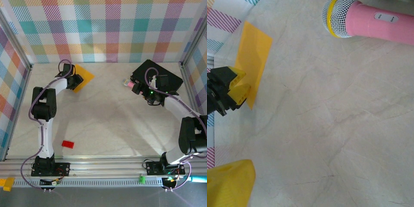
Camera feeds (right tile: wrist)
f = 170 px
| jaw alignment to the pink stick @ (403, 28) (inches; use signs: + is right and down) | +2.7, -2.6 |
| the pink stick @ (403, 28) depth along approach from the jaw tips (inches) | 4.5 |
